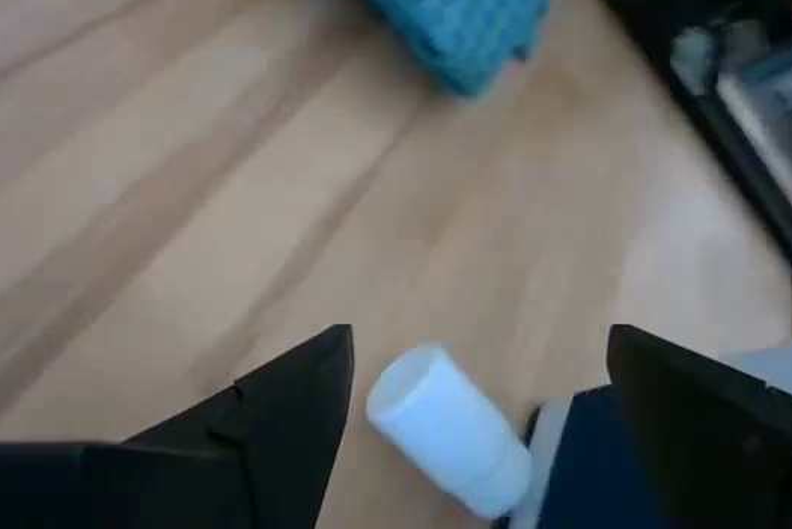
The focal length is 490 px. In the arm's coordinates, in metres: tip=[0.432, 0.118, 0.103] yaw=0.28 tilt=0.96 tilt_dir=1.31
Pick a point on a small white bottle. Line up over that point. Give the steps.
Small white bottle: pixel (444, 430)
Spot straight below the gripper: (300, 397)
Error right in the image ~ 0.049 m
Error up in the image ~ -0.011 m
Image right, in the arm's axes = (cos(yaw), sin(yaw)) = (cos(0.28), sin(0.28)) = (0.961, 0.276)
Image up, in the arm's axes = (-sin(yaw), cos(yaw)) = (-0.276, 0.961)
Move = error right * image right + error up * image up = 0.049 * (0.961, 0.276) + (-0.011) * (-0.276, 0.961) = (0.050, 0.003) m
Goal = tip + move = (0.432, 0.118) + (0.050, 0.003) = (0.482, 0.121) m
Length of the move = sqrt(0.050**2 + 0.003**2) = 0.050 m
Already lined up (within 0.02 m)? 0.050 >= 0.02, so no
